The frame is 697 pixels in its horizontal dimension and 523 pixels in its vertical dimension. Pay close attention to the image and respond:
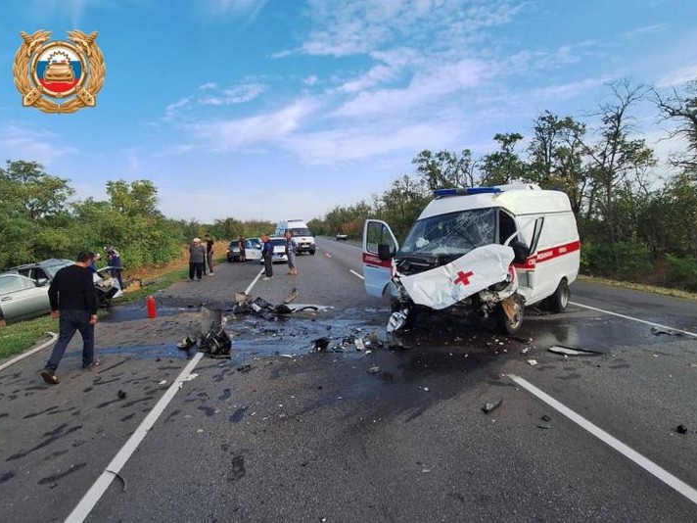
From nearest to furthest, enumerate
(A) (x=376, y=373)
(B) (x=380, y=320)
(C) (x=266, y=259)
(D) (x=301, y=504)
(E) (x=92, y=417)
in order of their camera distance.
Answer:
(D) (x=301, y=504), (E) (x=92, y=417), (A) (x=376, y=373), (B) (x=380, y=320), (C) (x=266, y=259)

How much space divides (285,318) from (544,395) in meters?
6.06

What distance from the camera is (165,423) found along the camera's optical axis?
4249mm

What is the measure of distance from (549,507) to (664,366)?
12.9ft

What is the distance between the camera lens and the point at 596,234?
23144 millimetres

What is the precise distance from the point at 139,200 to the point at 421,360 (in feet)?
84.6

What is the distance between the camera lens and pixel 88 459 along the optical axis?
11.8 feet

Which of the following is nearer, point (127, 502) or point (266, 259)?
point (127, 502)

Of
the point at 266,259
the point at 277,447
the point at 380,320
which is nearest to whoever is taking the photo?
the point at 277,447

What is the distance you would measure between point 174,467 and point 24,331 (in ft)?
26.0

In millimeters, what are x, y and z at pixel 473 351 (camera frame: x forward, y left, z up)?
(6258, -1844, -1326)

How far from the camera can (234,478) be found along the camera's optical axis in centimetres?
321

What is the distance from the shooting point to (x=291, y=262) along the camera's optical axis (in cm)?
1863

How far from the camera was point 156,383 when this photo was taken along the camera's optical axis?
5.47 metres

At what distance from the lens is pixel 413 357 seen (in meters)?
6.08

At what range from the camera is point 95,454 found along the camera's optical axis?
367cm

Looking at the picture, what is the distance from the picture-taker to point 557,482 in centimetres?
304

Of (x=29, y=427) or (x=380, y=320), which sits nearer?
(x=29, y=427)

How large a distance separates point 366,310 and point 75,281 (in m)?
5.91

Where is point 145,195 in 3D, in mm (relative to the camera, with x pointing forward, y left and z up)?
(27015, 12995, 4218)

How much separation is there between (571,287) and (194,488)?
13.1m

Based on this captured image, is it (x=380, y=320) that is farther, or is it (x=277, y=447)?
(x=380, y=320)

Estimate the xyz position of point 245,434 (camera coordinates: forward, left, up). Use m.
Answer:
(3.94, 0.96, -1.61)
